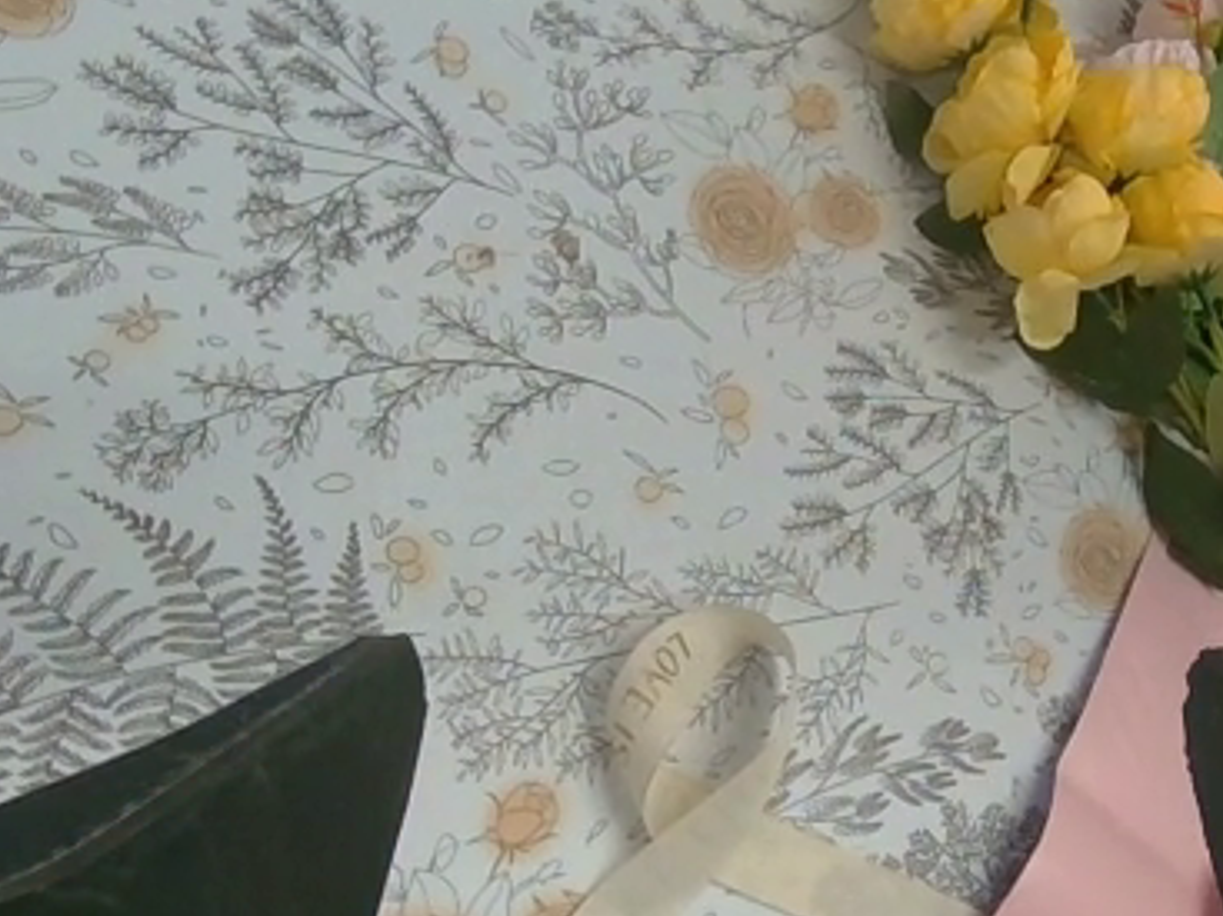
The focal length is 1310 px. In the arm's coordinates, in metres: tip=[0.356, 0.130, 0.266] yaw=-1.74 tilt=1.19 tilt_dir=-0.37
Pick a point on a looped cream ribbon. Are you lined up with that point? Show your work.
Looped cream ribbon: pixel (714, 827)
Spot straight below the gripper: (408, 781)
Gap right in the picture ~ 0.086 m
Gap up in the picture ~ -0.011 m
Picture right, in the arm's axes = (cos(yaw), sin(yaw)) = (cos(-1.74), sin(-1.74)) = (-0.168, -0.986)
Picture up, in the arm's axes = (-sin(yaw), cos(yaw)) = (0.986, -0.168)
Move = gap right * picture right + gap up * picture up = 0.086 * (-0.168, -0.986) + (-0.011) * (0.986, -0.168) = (-0.025, -0.083) m
Target = tip + move = (0.356, 0.130) + (-0.025, -0.083) = (0.331, 0.047) m
Length of the move = sqrt((-0.025)**2 + (-0.083)**2) = 0.087 m
Lined up (within 0.02 m)? 0.087 >= 0.02, so no
